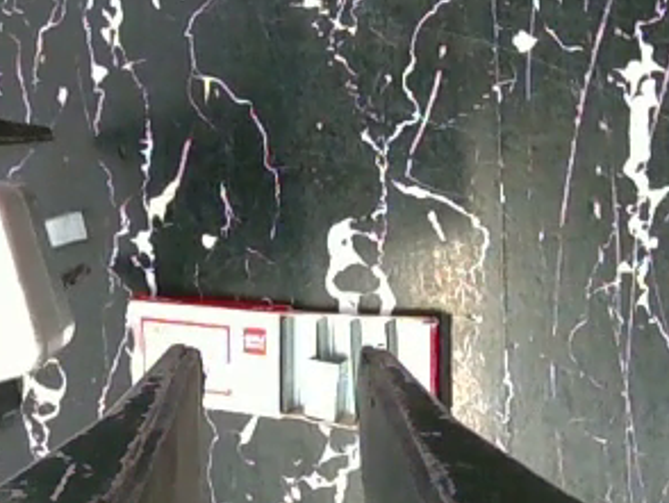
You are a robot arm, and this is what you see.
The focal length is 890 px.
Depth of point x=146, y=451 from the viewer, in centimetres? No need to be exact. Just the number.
10

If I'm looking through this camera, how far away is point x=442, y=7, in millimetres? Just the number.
292

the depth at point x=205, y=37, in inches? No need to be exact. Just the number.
13

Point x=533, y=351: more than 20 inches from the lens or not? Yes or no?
no

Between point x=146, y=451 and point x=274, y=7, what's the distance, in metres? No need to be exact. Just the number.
0.25

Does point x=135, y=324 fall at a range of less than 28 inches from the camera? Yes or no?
yes

